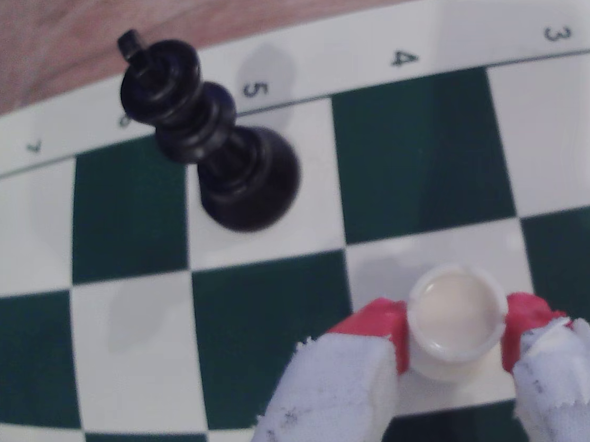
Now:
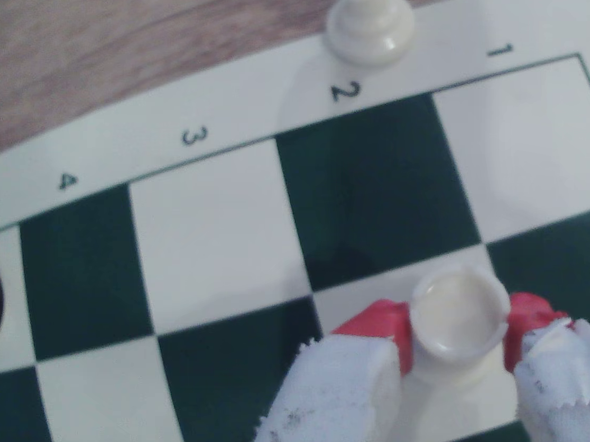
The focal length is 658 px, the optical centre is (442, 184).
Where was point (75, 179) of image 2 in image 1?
[412, 58]
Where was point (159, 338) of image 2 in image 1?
[521, 221]
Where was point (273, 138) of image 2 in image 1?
out of view
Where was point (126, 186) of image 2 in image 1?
[480, 70]
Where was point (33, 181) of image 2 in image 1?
[351, 55]
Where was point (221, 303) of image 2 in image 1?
out of view
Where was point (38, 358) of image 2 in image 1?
[349, 242]
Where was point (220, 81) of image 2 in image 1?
out of view
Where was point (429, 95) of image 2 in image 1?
out of view
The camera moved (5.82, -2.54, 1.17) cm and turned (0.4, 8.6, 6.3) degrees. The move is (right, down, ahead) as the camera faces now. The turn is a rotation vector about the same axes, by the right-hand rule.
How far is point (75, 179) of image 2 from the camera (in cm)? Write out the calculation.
Same point in image 1: (412, 58)
Lens distortion: too large to triangulate
Depth ≈ 13.9 cm
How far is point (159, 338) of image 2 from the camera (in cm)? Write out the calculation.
Same point in image 1: (521, 221)
Lens distortion: too large to triangulate
Depth ≈ 12.6 cm
